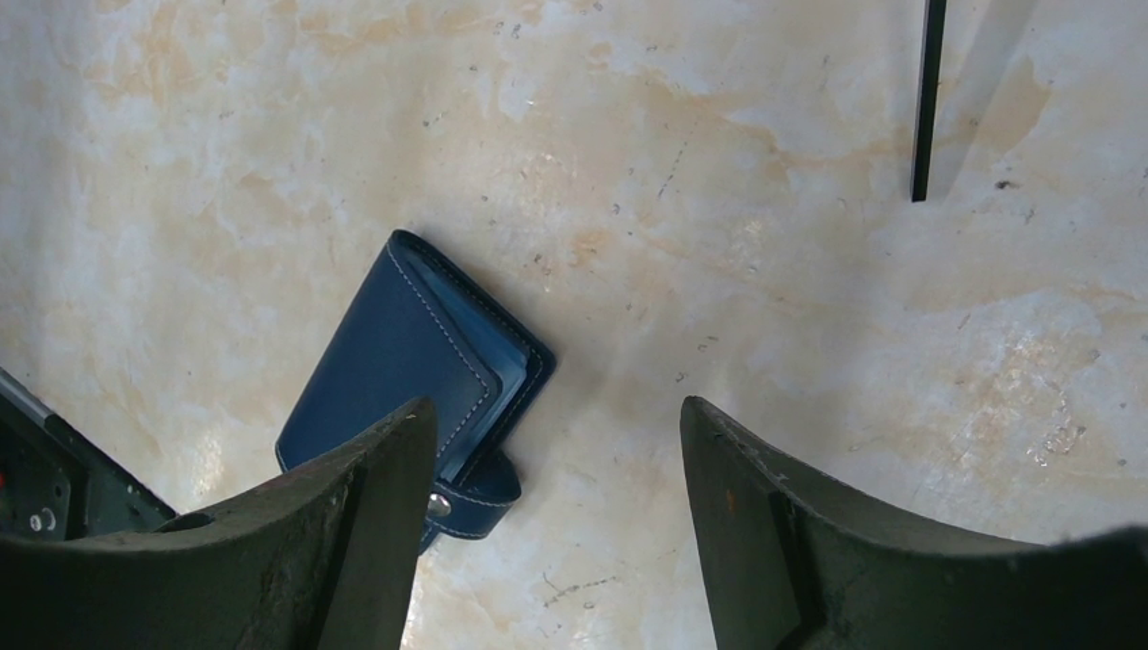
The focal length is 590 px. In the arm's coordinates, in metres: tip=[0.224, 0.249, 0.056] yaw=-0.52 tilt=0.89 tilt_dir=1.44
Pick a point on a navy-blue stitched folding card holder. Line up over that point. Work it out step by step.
Navy-blue stitched folding card holder: pixel (428, 341)
Going straight down, the gripper lands at: (619, 384)
Gap right in the picture ≈ -0.054 m
Gap up in the picture ≈ 0.014 m
Picture right, in the arm's axes = (cos(yaw), sin(yaw)) = (cos(-0.52), sin(-0.52)) = (0.868, -0.497)
Picture up, in the arm's axes = (-sin(yaw), cos(yaw)) = (0.497, 0.868)
Move = gap right × picture right + gap up × picture up = -0.054 × (0.868, -0.497) + 0.014 × (0.497, 0.868) = (-0.040, 0.039) m
Goal = tip + move = (0.224, 0.249) + (-0.040, 0.039) = (0.184, 0.288) m
Length of the move = √((-0.040)² + 0.039²) = 0.056 m
Already lined up (within 0.02 m)? 0.056 ≥ 0.02, so no
